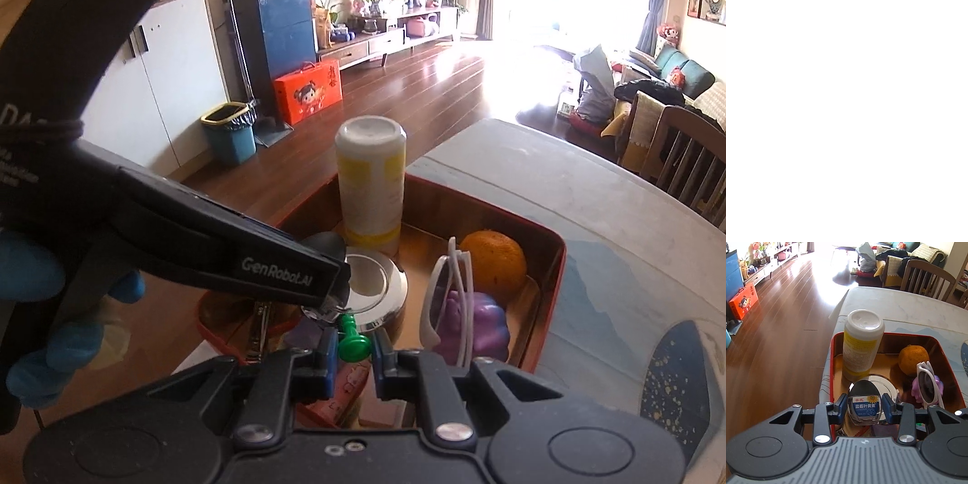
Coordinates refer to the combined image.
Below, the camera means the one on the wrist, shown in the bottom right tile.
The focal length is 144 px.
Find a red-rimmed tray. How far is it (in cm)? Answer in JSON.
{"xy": [949, 369], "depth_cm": 20.3}
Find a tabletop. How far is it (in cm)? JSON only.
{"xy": [933, 315], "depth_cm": 40.6}
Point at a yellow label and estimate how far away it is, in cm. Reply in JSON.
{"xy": [860, 348], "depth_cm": 16.1}
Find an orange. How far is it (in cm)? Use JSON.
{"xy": [913, 359], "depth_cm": 21.3}
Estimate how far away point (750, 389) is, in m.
0.874
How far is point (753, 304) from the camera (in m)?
1.473
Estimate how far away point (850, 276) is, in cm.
223.6
